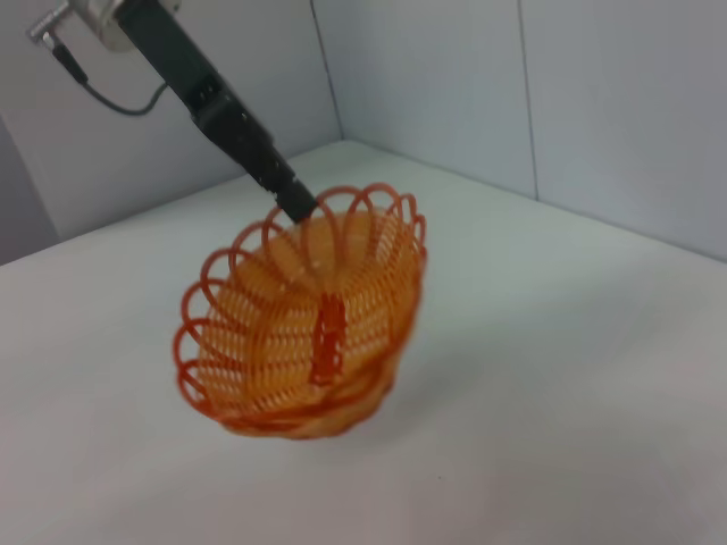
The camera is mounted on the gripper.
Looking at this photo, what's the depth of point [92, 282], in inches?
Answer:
About 29.7in from the camera.
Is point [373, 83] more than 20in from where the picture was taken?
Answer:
yes
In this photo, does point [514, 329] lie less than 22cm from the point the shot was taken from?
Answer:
no
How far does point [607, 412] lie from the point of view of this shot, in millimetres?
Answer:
It's about 414mm away.
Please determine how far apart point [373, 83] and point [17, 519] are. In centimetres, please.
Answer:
65.2cm
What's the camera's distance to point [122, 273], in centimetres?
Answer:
76.0cm or so.
